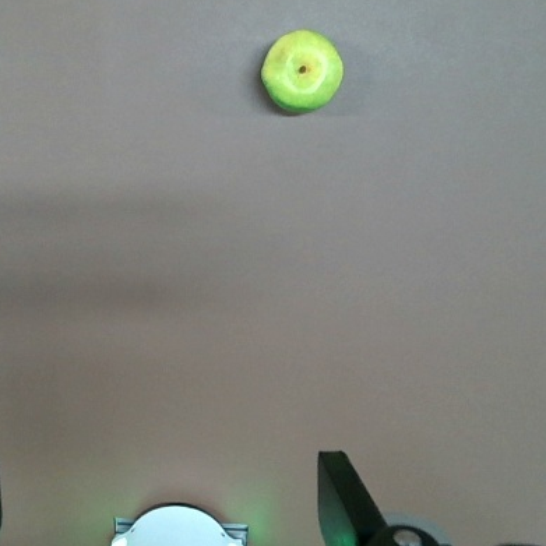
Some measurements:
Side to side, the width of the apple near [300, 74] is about 74 mm.
